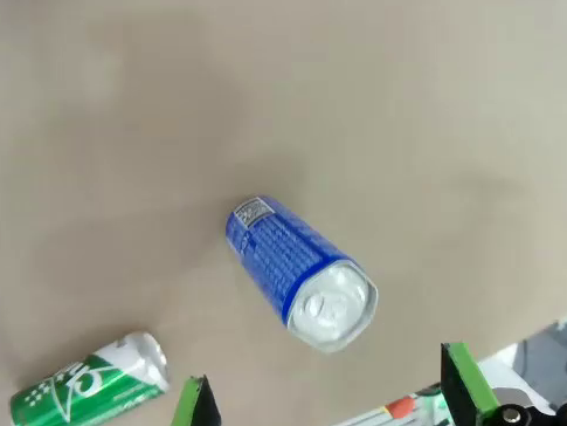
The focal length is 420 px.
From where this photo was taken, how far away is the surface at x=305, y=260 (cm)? 22.5 cm
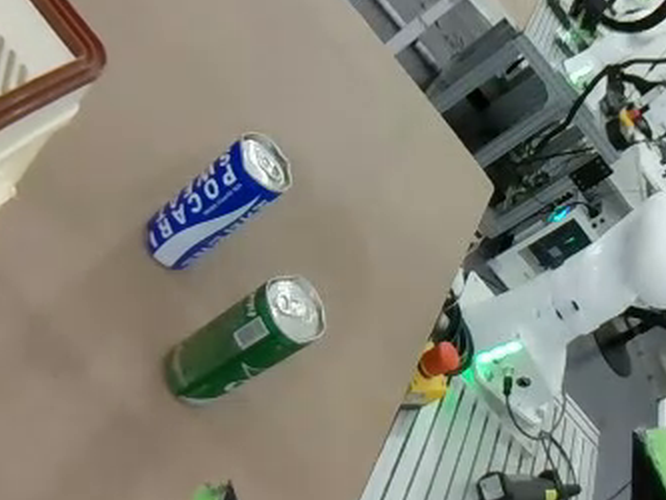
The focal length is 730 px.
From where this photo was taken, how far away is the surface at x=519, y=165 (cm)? 237.7 cm
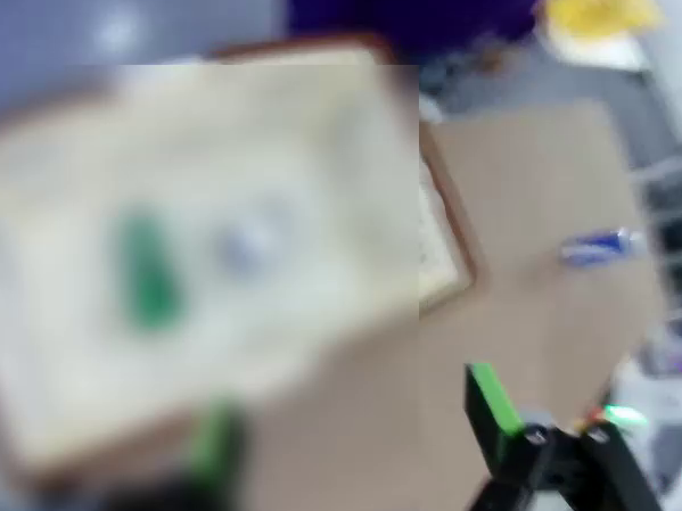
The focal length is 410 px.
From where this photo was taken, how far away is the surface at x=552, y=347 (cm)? 71.9 cm
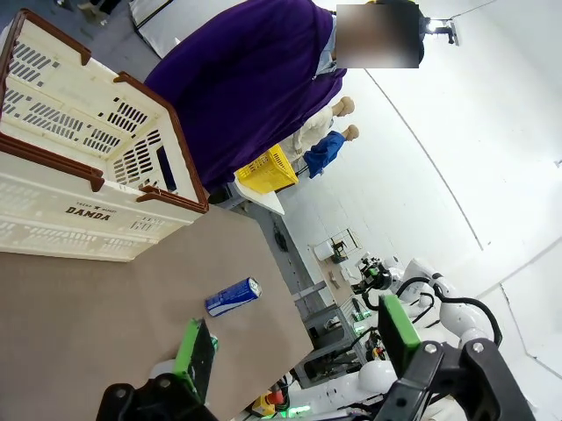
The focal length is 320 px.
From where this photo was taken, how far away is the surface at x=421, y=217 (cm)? 349.8 cm
